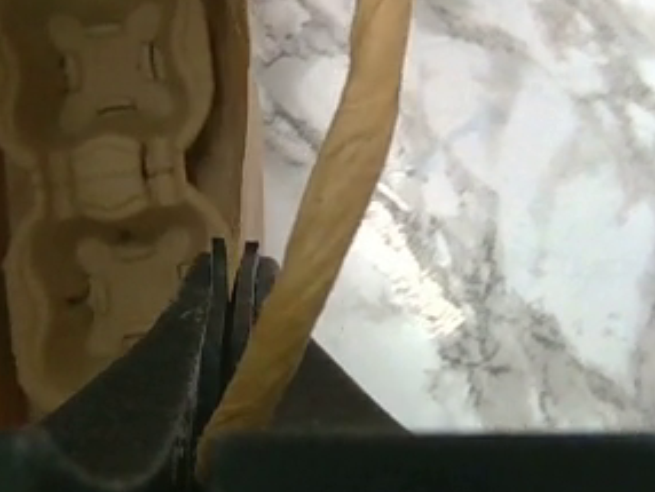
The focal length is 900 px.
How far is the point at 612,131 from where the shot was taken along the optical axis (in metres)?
0.473

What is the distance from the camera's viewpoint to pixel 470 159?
468 mm

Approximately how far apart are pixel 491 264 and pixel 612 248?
0.065m

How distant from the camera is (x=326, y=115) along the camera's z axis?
459 mm

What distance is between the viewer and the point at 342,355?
475 millimetres

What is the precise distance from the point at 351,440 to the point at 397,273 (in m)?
0.438

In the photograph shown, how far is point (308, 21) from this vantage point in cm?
45.2

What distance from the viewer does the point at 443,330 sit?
1.567 feet

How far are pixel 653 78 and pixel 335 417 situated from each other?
1.428 feet

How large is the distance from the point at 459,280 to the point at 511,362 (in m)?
0.052

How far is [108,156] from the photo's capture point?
0.282 metres

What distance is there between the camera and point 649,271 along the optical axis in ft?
1.586

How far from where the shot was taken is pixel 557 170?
0.473 meters

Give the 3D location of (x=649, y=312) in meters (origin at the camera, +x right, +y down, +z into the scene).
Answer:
(0.168, 0.034, 0.486)

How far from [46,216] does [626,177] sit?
12.38 inches

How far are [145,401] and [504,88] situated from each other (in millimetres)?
405

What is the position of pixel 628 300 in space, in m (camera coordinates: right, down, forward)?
(0.157, 0.028, 0.484)

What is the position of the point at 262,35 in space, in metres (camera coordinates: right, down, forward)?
(-0.034, -0.108, 0.452)
